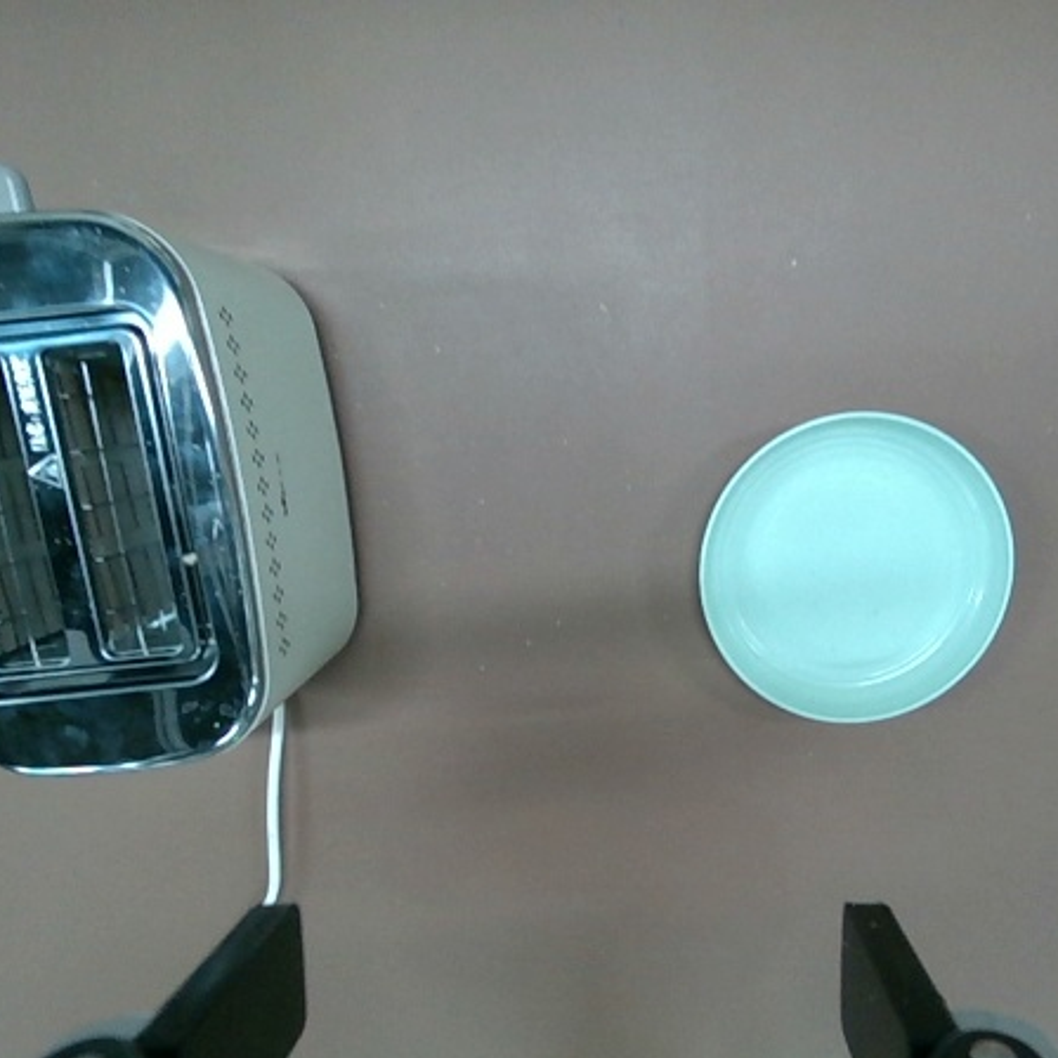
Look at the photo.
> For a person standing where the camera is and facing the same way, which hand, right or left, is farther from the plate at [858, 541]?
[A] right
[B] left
[B]
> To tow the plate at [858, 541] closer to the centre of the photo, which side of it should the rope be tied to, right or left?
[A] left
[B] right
[A]
